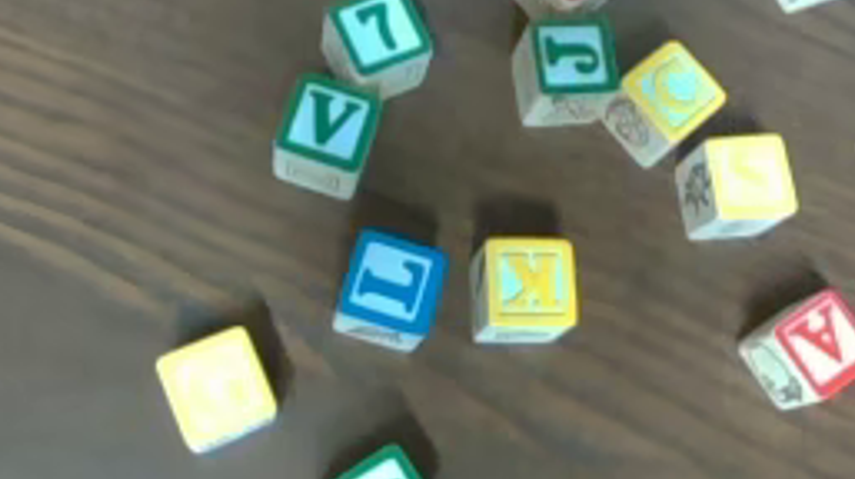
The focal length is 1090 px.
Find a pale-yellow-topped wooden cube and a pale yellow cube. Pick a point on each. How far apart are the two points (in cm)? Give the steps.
Pale-yellow-topped wooden cube: pixel (663, 101), depth ≈ 38.8 cm
Pale yellow cube: pixel (523, 281), depth ≈ 36.2 cm
Gap across the image ≈ 8.2 cm
Depth gap = 38.8 - 36.2 = 2.6 cm
Straight-line distance = √(gap across the image² + depth gap²) = √(8.2² + 2.6²) = 8.6 cm
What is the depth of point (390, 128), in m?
0.40
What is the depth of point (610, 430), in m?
0.38
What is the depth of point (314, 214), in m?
0.39
